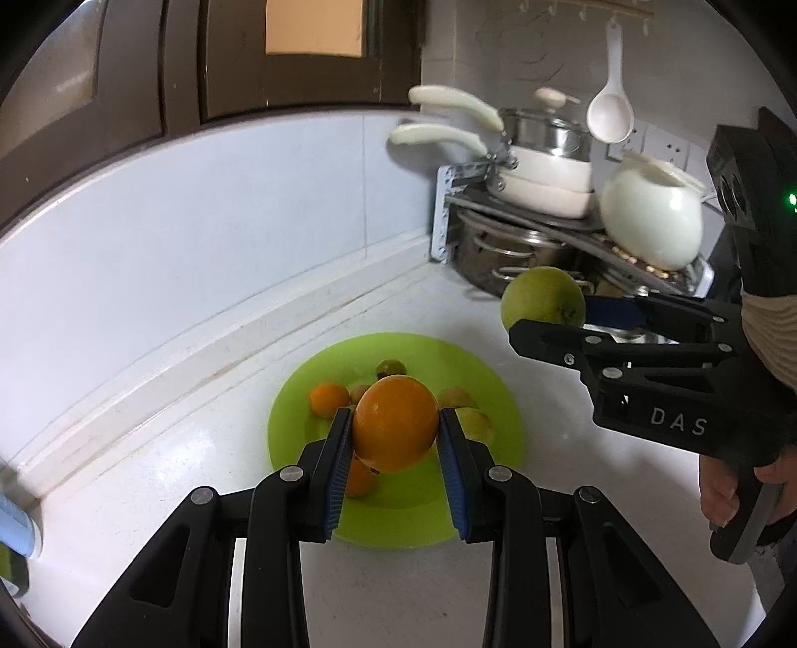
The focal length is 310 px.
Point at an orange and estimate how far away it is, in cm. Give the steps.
Position in the image: (394, 426)
Edges: (352, 423), (438, 423)
Size in pixels = 438 - 352 = 86 px
True size ≈ 3.0 cm
Distance = focal length * true size / size in pixels = 310 * 3.0 / 86 = 10.8 cm
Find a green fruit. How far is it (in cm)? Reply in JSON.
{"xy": [543, 293], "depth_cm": 13.8}
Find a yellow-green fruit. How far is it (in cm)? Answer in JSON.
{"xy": [477, 426], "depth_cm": 21.0}
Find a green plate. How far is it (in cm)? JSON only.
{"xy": [405, 514], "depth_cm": 19.6}
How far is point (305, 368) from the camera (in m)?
0.293
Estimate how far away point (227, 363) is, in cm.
31.1
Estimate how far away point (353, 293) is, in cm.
41.7
